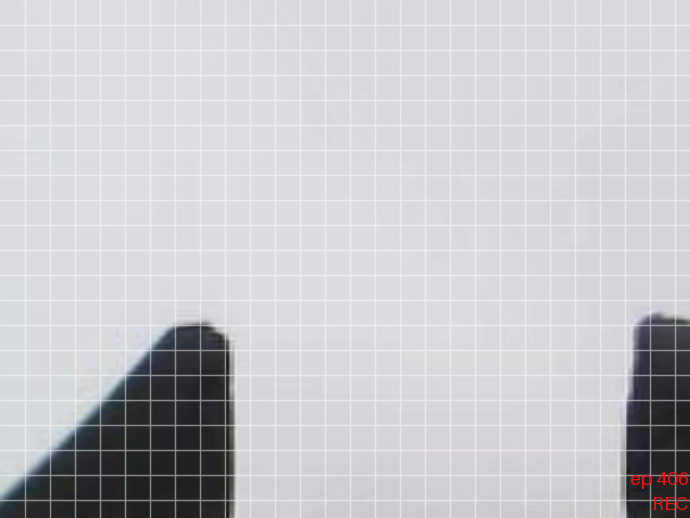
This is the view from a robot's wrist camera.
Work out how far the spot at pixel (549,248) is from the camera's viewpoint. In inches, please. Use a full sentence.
By my estimate, the spot at pixel (549,248) is 16.1 in from the camera.
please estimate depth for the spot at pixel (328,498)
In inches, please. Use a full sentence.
The distance from the camera to the spot at pixel (328,498) is 14.7 in.
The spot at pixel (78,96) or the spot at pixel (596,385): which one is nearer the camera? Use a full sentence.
Out of the spot at pixel (78,96) and the spot at pixel (596,385), closest to the camera is the spot at pixel (596,385).
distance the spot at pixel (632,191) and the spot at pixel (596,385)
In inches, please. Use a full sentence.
The distance of the spot at pixel (632,191) from the spot at pixel (596,385) is about 2.8 in.
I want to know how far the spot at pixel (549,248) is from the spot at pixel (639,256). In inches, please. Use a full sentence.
Measured in 3D, the distance from the spot at pixel (549,248) to the spot at pixel (639,256) is 1.1 in.
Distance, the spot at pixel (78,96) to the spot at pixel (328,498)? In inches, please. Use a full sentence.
distance from the spot at pixel (78,96) to the spot at pixel (328,498) is roughly 6.9 in
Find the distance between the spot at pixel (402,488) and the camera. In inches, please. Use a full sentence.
The distance between the camera and the spot at pixel (402,488) comes out to 14.7 in.
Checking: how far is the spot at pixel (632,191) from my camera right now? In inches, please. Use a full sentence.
Looking through the camera, the spot at pixel (632,191) is about 16.4 in away.
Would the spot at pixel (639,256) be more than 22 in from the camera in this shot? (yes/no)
no
